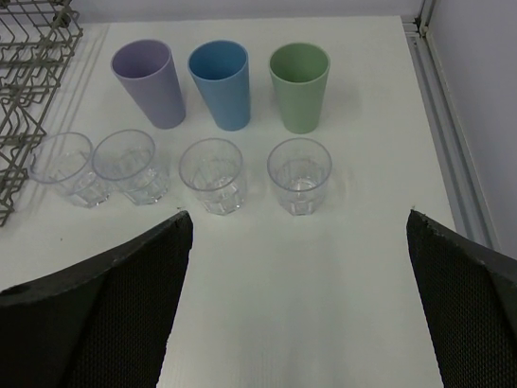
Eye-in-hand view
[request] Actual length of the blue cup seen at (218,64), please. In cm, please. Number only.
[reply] 13.6
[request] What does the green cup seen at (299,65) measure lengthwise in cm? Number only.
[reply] 13.6
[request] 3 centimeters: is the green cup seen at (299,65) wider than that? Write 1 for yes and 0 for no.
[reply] 1
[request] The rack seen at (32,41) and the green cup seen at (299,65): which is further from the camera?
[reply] rack
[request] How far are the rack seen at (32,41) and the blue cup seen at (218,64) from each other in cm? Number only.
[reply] 46.5
